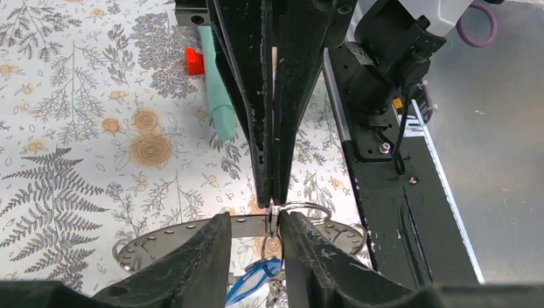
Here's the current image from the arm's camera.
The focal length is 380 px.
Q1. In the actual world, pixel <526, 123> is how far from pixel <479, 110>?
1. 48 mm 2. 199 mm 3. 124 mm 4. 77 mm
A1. 4

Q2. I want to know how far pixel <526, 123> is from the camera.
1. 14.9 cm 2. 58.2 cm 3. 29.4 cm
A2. 2

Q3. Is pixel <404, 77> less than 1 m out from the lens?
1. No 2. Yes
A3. 2

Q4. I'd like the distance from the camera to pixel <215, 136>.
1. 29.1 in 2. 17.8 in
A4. 2

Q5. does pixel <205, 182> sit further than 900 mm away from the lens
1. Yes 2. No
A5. 2

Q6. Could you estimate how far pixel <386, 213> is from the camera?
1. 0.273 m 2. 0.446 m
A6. 2

